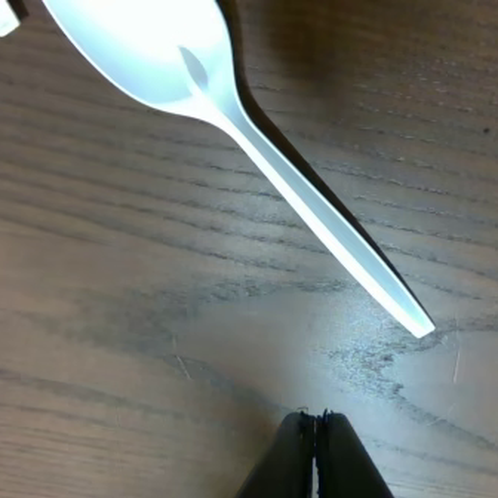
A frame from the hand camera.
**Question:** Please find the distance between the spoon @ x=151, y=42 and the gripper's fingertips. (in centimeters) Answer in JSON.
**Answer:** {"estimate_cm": 10.9}

